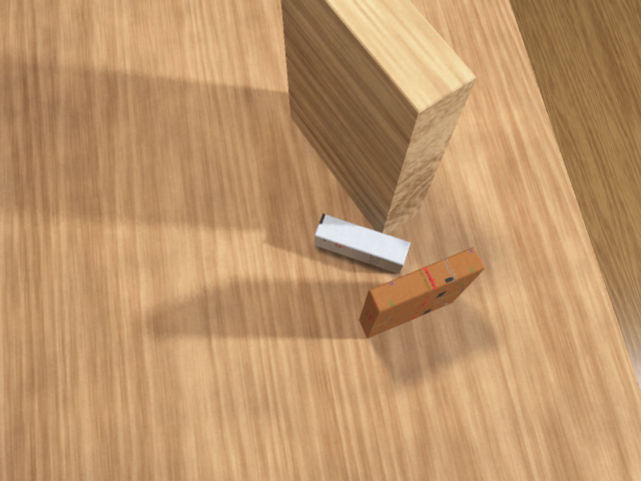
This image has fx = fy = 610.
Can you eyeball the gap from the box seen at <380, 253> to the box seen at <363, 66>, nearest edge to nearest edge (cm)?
0.4

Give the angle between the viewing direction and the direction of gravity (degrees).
18

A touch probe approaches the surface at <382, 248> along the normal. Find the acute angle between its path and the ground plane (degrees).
90

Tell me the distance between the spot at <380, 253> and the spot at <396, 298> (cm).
8.4

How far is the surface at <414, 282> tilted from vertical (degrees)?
90

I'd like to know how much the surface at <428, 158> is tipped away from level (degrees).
90

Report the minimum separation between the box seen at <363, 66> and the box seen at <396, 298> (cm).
5.1

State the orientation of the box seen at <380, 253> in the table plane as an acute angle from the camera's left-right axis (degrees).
20

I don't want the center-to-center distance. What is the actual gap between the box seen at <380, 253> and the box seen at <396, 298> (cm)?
2.0

